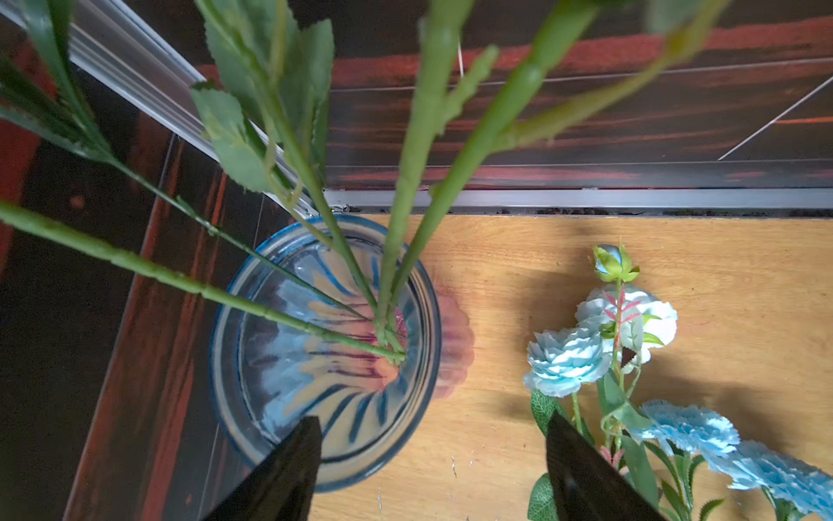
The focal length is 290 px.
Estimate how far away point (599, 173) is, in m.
0.30
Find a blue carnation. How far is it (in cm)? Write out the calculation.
Pixel: (692, 427)
Edges: (682, 449), (691, 405)
Size in pixels = √((691 - 682)² + (449 - 405)²) = 45 px
Physical size ≈ 3.6 cm
Depth = focal length × physical size / size in pixels = 290 × 3.6 / 45 = 23.2 cm
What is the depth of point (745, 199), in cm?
29.4
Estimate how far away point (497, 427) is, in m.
0.29
